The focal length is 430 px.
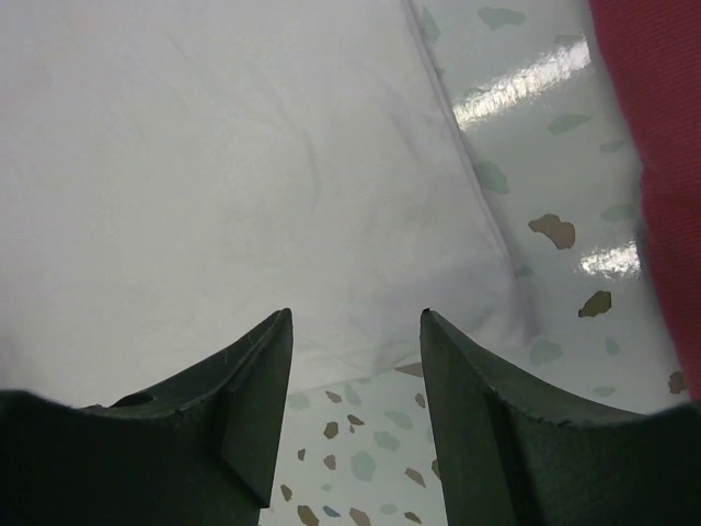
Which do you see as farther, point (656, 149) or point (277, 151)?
point (277, 151)

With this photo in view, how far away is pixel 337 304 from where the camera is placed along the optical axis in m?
0.233

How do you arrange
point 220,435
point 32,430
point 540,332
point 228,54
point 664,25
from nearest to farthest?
point 32,430 → point 220,435 → point 664,25 → point 540,332 → point 228,54

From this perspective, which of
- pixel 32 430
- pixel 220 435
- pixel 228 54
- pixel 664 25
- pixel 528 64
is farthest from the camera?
pixel 228 54

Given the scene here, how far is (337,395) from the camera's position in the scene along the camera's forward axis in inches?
9.75

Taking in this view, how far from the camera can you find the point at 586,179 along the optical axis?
171 mm

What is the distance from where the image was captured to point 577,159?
0.559ft

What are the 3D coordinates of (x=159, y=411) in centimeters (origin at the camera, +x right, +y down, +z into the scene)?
(-2.9, 2.1, 6.3)

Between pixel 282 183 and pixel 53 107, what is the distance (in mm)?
189

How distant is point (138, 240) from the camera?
0.286m

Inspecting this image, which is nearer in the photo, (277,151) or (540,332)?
(540,332)

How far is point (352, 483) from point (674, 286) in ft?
0.660

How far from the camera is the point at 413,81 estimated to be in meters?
0.190

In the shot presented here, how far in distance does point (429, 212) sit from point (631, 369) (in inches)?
4.30

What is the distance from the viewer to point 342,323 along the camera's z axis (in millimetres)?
235

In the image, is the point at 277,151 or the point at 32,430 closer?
the point at 32,430

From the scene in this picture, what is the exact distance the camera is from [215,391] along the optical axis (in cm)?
7.8

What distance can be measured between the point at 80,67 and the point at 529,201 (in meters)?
0.283

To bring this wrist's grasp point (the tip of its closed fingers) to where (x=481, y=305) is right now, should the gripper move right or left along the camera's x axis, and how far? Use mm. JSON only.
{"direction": "right", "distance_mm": 58}

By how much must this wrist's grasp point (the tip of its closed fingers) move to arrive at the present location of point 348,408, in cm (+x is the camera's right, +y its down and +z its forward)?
(-0.5, 6.1, 9.8)

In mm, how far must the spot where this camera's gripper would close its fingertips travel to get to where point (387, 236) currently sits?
73

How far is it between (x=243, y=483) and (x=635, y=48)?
169 mm

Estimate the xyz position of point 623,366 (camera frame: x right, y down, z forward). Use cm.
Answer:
(11.3, 4.1, 18.1)

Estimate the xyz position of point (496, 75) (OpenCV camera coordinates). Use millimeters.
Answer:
(56, -80, 175)

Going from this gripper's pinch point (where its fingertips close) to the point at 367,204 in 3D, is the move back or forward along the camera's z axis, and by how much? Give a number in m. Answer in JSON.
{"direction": "forward", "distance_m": 0.063}

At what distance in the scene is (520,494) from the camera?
0.061 metres

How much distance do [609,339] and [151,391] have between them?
177mm
